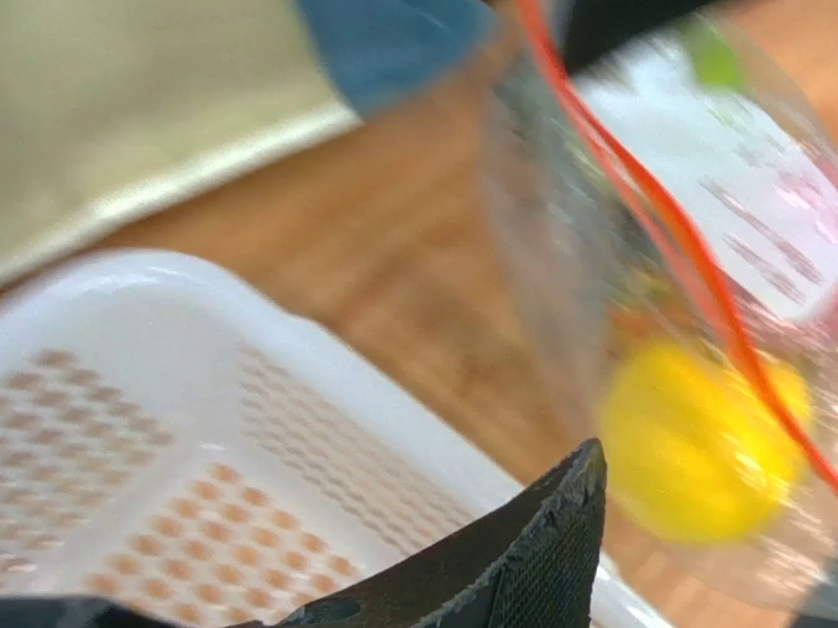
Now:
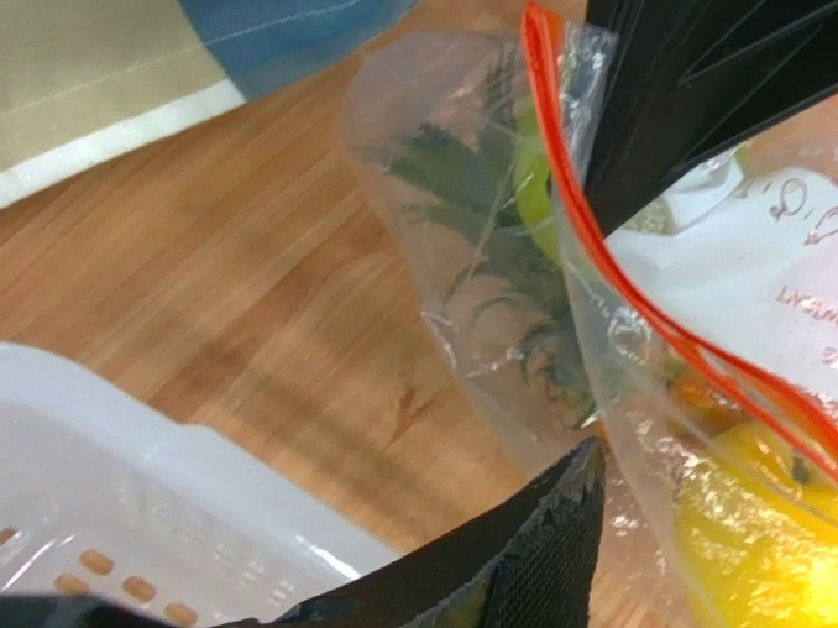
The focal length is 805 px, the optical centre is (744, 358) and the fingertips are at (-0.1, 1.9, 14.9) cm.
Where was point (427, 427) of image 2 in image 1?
[487, 389]
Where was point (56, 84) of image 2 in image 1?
[220, 104]
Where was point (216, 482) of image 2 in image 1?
[331, 369]
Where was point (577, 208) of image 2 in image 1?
[558, 72]
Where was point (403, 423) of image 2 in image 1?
[468, 384]
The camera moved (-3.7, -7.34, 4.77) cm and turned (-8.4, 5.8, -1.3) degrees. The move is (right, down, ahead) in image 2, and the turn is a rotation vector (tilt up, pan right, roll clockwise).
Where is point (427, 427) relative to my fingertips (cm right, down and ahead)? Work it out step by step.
Same point in image 1: (487, 389)
Lens distortion: small
With the camera's turn undone = (487, 389) rotated by (8.4, -5.8, 1.3) degrees = (393, 262)
Shift in y = 262 - 427 = -165 px
Pixels from centre = 262 - 358 = -96 px
Depth = (focal length * move down - pixels from centre * move ahead) / shift = (805 * (-7.34) - (-96) * 4.77) / (-165) = (-5908.7 - (-457.92)) / (-165) = -5450.78 / (-165) = 33.0 cm
Right of the camera = (x - centre x) * depth / focal length = (427 - 744) * 33.0 / 805 = -13.0 cm
Down from the camera = (y - centre y) * depth / focal length = (427 - 358) * 33.0 / 805 = 2.8 cm
Offset = (right, down, depth) - fingertips = (-13.0, 2.8, 33.0) - (-0.1, 1.9, 14.9) = (-12.9, 0.9, 18.1) cm
Between the fingers? no
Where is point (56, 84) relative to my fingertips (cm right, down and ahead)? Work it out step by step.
Same point in image 1: (220, 104)
Lens distortion: small
With the camera's turn undone = (220, 104) rotated by (8.4, -5.8, 1.3) degrees = (64, -75)
Shift in y = -75 - 84 = -159 px
Pixels from centre = -75 - 358 = -433 px
Depth = (focal length * move down - pixels from centre * move ahead) / shift = (805 * (-7.34) - (-433) * 4.77) / (-159) = (-5908.7 - (-2065.41)) / (-159) = -3843.29 / (-159) = 24.2 cm
Right of the camera ≈ -21.0 cm
Down from the camera ≈ -8.4 cm
Offset = (right, down, depth) - fingertips = (-21.0, -8.4, 24.2) - (-0.1, 1.9, 14.9) = (-20.9, -10.3, 9.3) cm
Between the fingers? no
